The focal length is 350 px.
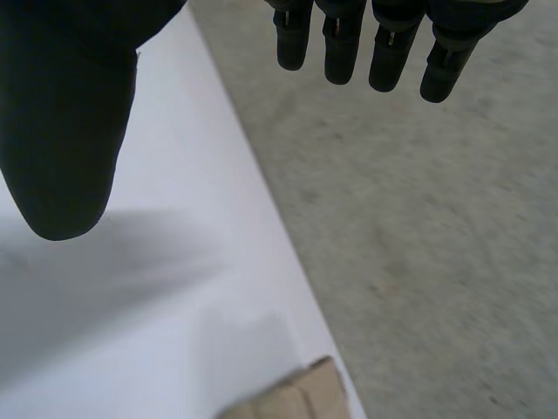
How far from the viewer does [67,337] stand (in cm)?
20.4

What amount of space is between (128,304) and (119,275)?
0.023 metres

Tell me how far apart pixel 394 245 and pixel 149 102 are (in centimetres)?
45.2

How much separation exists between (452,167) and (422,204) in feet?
0.258

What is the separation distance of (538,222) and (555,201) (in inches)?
1.55

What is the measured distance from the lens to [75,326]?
0.693 feet

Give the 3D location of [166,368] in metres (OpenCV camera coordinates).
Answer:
(-0.083, 0.123, 0.260)

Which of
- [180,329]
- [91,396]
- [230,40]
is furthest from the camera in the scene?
[230,40]

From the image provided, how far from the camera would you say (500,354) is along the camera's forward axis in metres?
0.547

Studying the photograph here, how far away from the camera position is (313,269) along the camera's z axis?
0.654 meters

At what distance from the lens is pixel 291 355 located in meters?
0.452

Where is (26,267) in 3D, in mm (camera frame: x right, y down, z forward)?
(-148, 36, 201)

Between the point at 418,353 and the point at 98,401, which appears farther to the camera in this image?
the point at 418,353

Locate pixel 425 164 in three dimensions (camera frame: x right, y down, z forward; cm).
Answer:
(25.6, -7.2, 58.6)

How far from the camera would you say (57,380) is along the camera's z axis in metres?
0.189

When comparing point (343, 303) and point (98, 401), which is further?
point (343, 303)

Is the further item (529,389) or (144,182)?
(529,389)

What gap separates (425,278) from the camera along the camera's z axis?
1.921 feet

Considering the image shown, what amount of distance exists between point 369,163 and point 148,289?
0.459 meters

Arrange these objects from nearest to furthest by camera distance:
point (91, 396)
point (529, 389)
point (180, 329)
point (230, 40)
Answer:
point (91, 396) → point (180, 329) → point (529, 389) → point (230, 40)

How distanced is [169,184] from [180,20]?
0.454 m

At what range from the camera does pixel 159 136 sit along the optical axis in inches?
15.57

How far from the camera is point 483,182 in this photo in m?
0.556
